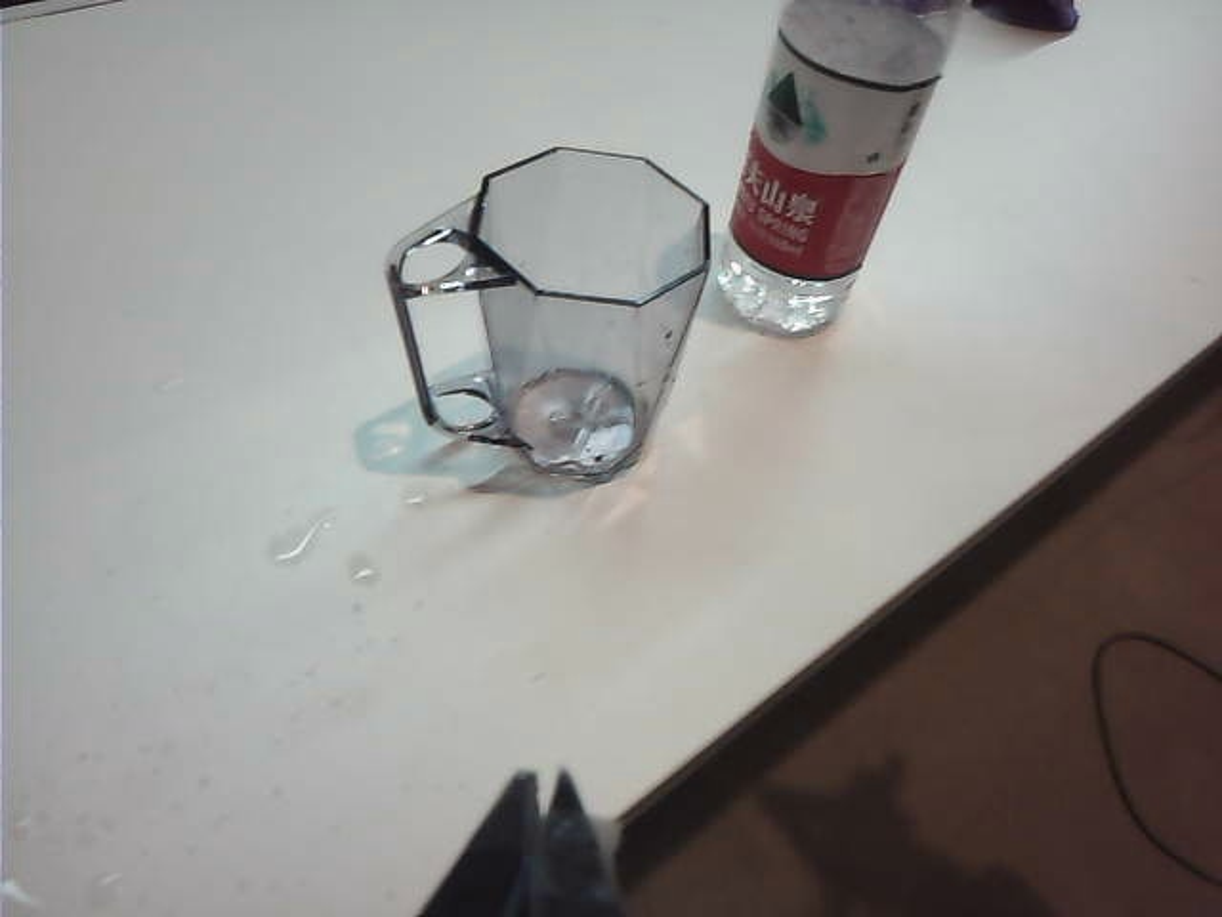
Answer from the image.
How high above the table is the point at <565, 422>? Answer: It's 0.037 m up.
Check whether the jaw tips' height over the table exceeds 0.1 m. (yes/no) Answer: yes
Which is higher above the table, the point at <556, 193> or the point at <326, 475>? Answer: It's the point at <556, 193>.
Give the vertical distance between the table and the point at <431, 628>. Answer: It's 0.000 m up.
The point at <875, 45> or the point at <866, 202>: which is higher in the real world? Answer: It's the point at <875, 45>.
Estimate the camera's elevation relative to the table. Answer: The camera is at 0.281 m.
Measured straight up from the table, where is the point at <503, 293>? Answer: It's 0.096 m up.
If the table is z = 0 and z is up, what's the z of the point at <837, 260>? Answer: It's 0.047 m up.
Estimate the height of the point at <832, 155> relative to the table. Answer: It's 0.099 m up.
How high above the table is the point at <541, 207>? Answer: Its height is 0.088 m.
